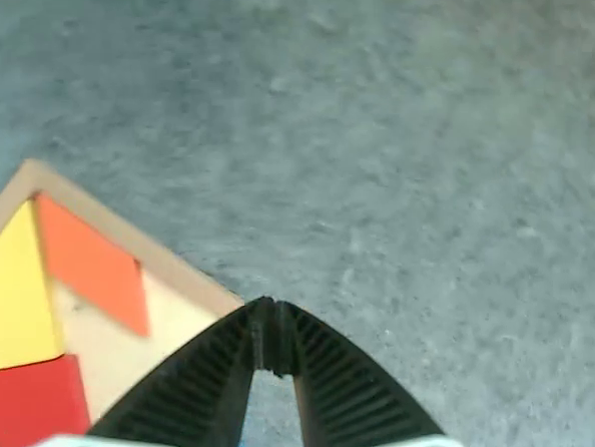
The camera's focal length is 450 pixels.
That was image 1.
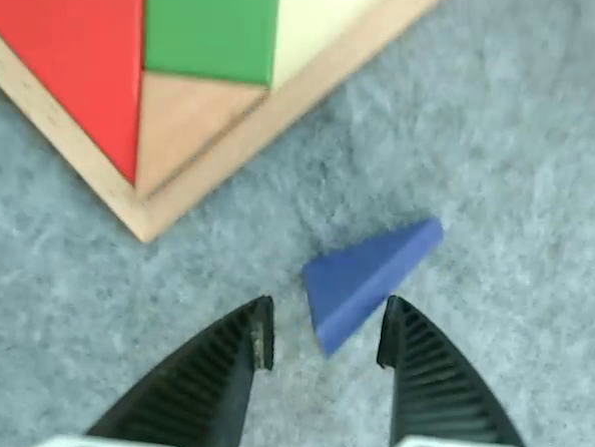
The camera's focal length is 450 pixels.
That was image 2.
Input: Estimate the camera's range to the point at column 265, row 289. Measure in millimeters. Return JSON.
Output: {"result_mm": 148}
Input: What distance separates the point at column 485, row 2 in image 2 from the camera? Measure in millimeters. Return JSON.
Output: {"result_mm": 137}
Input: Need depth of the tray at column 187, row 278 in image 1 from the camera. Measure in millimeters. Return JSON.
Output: {"result_mm": 202}
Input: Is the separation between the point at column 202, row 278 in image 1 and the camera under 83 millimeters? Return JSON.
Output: {"result": false}
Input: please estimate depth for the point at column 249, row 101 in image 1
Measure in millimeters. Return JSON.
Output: {"result_mm": 208}
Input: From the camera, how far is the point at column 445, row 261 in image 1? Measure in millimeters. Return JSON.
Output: {"result_mm": 216}
